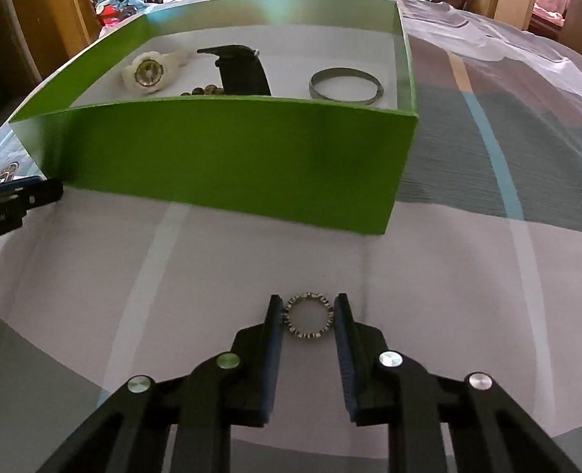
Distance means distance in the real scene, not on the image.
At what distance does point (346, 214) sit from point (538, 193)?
0.153 metres

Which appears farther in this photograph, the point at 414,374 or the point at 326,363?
the point at 326,363

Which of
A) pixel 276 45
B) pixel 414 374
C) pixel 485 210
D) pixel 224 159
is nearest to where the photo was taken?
pixel 414 374

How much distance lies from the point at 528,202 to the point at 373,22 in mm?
201

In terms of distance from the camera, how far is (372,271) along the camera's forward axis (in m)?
0.139

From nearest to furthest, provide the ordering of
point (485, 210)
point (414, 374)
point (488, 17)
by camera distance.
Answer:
point (414, 374), point (485, 210), point (488, 17)

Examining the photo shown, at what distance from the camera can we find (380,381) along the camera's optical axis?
0.072 metres

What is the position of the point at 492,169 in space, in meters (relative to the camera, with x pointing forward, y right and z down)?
(0.171, 0.141, -0.047)

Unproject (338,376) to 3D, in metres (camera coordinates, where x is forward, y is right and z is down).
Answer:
(0.114, 0.019, 0.059)

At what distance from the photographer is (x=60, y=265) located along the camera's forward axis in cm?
15.3

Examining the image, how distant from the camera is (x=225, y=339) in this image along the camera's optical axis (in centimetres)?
12.6

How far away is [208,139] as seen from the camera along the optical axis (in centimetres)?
11.7

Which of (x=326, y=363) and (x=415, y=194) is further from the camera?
(x=415, y=194)

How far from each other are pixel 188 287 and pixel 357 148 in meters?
0.102

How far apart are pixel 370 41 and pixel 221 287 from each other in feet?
0.805

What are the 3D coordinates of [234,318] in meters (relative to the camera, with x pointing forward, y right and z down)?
(0.131, -0.026, 0.038)

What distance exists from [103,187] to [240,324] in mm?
140

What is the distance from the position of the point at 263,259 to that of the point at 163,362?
0.071 meters

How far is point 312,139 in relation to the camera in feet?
0.345

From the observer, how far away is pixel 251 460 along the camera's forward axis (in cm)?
9.6

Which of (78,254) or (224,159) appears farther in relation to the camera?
(78,254)

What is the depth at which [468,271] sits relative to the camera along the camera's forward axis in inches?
5.26

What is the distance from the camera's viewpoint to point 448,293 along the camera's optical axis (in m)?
0.129
